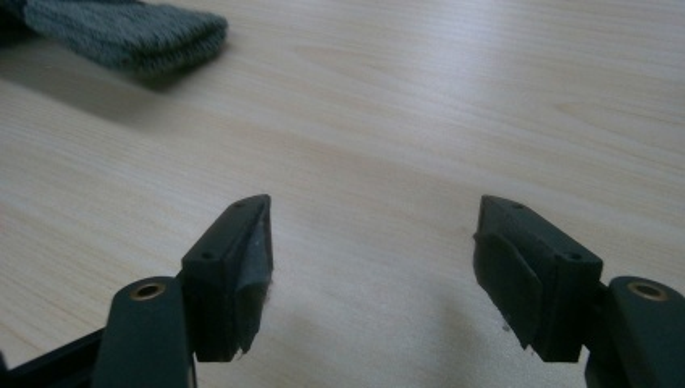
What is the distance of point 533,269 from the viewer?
0.235 ft

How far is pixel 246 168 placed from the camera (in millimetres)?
161

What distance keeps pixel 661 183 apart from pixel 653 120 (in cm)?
3.9

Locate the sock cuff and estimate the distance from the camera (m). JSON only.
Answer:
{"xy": [130, 33], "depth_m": 0.177}

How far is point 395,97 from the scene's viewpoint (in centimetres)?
18.2

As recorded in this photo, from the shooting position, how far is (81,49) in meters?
0.184

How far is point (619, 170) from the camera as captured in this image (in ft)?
0.488

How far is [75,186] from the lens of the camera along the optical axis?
0.520 ft

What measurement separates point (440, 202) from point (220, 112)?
0.120 m

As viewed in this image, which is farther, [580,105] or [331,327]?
[580,105]

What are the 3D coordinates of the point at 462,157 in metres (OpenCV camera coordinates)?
(0.054, -0.016, 0.158)

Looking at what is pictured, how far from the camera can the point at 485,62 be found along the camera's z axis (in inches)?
7.67

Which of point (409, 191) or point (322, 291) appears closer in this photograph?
point (322, 291)

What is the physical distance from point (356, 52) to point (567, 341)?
0.593 ft

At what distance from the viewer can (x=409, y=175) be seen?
154 millimetres

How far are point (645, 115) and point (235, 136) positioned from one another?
0.197 m

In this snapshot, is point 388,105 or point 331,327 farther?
point 388,105

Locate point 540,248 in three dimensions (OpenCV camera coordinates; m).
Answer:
(0.040, 0.011, 0.070)
